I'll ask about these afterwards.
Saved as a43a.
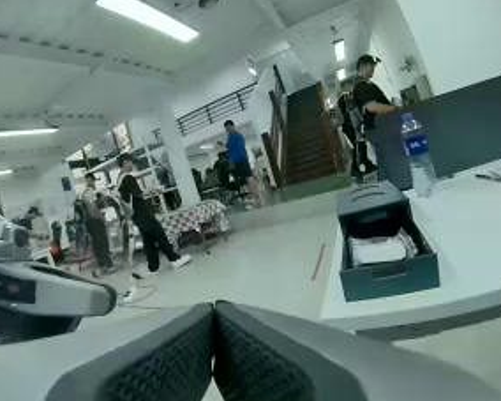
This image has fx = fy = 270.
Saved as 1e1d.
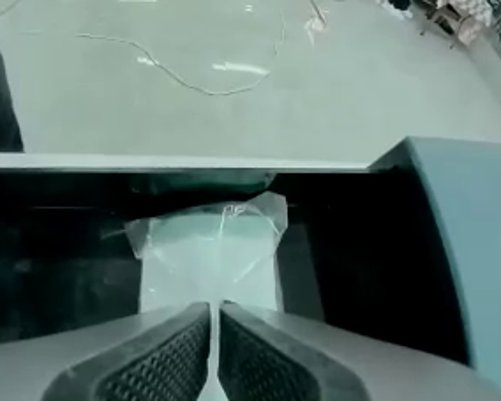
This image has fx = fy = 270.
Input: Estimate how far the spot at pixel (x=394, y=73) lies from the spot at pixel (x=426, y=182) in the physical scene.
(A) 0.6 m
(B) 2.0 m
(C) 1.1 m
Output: (B) 2.0 m
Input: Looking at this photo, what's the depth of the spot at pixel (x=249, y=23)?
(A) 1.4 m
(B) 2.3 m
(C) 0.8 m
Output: (A) 1.4 m
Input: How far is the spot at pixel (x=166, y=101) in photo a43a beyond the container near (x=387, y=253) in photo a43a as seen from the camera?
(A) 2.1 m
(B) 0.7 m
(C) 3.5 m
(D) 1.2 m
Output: (C) 3.5 m
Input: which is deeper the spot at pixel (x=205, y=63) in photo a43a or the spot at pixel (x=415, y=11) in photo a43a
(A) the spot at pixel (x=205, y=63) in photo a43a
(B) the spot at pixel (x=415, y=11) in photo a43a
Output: (A) the spot at pixel (x=205, y=63) in photo a43a
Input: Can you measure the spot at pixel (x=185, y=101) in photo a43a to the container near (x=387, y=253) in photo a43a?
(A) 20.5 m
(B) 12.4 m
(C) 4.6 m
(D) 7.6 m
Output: (C) 4.6 m
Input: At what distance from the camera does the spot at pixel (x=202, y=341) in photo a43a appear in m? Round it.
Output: 0.1 m
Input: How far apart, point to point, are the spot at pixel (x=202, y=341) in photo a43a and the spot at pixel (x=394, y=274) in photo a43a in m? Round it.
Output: 0.3 m
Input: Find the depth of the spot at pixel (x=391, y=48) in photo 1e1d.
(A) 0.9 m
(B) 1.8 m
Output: (B) 1.8 m
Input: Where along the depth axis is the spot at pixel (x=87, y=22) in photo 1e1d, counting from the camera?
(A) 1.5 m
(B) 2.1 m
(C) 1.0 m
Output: (C) 1.0 m
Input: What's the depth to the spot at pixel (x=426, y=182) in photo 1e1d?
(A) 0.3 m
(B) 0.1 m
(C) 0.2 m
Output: (B) 0.1 m
